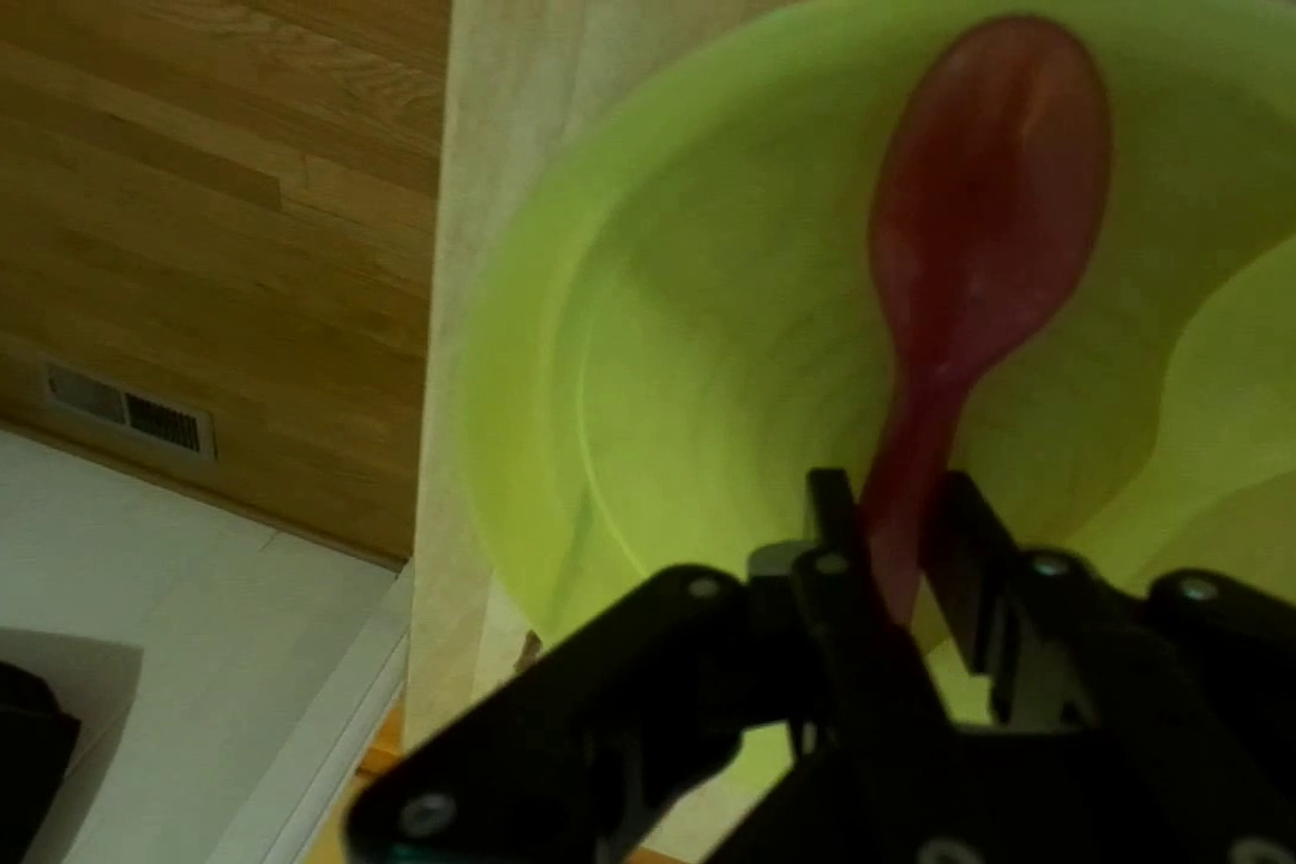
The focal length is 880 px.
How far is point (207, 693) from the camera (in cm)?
147.7
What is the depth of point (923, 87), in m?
0.125
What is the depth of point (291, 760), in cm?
142.8
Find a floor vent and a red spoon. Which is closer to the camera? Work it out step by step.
Floor vent: pixel (175, 427), depth ~ 162.1 cm
Red spoon: pixel (991, 184), depth ~ 12.7 cm
Compare the depths: 12.7 < 162.1
Closer: red spoon
